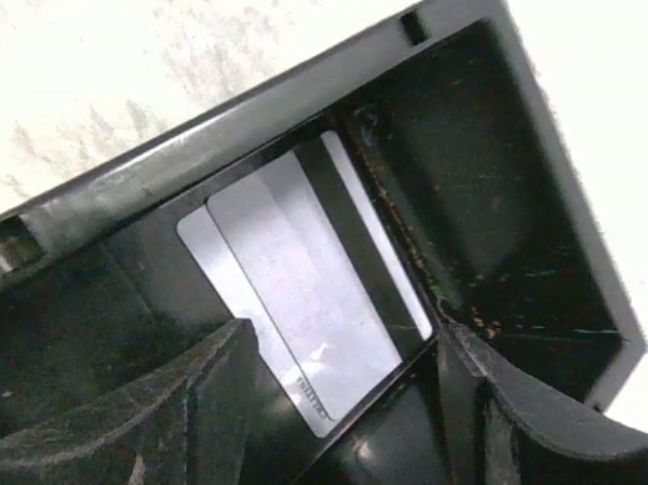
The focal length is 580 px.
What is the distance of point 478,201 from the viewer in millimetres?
180

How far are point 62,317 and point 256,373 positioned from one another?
58 millimetres

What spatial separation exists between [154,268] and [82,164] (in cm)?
3.4

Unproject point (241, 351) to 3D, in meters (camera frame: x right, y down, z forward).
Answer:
(-0.020, 0.026, 0.141)

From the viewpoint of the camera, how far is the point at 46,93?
6.36 inches

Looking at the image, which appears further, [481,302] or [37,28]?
[481,302]

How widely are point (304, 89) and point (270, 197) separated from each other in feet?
0.264

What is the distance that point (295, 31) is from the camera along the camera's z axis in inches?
7.99

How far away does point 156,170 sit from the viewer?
9.6 centimetres

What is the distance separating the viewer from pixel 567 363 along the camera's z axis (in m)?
0.171

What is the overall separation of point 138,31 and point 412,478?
0.158 m

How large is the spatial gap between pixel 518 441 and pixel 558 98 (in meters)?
0.241

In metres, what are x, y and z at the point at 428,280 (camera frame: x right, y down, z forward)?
(0.039, 0.014, 0.217)

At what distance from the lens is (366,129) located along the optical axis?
7.82 inches

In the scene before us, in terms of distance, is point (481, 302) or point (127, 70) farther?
point (481, 302)

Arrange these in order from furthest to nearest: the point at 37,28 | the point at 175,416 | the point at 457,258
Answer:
the point at 457,258 > the point at 37,28 > the point at 175,416

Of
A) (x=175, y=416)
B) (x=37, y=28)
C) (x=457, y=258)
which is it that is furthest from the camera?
(x=457, y=258)

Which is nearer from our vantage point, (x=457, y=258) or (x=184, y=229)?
(x=184, y=229)

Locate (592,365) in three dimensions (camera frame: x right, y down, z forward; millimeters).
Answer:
(79, 36, 164)

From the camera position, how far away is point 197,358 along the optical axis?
116 mm

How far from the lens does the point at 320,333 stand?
195 mm

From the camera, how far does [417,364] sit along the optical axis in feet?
0.702

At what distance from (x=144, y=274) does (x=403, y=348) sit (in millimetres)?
96
